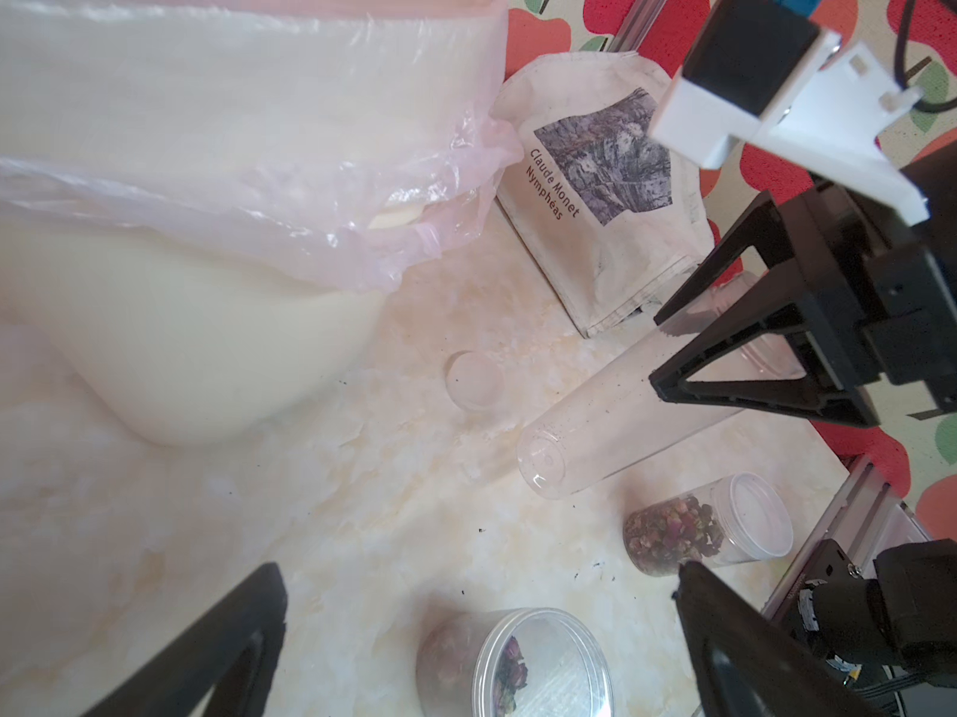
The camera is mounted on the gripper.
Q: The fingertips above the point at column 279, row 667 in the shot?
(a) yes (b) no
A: (a)
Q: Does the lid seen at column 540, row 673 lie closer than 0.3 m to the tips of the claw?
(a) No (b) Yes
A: (b)
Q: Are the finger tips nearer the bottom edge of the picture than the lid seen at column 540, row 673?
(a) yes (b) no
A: (b)
